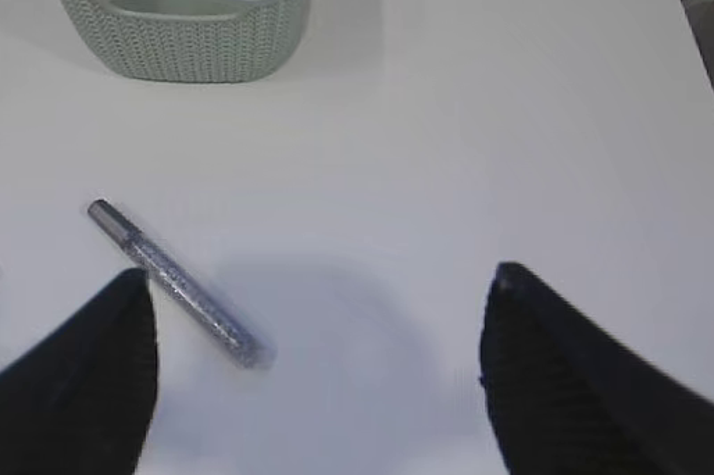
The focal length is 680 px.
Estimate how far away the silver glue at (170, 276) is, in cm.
38.3
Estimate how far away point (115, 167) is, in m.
0.414
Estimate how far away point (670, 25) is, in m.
0.519
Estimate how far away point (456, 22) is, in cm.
50.3
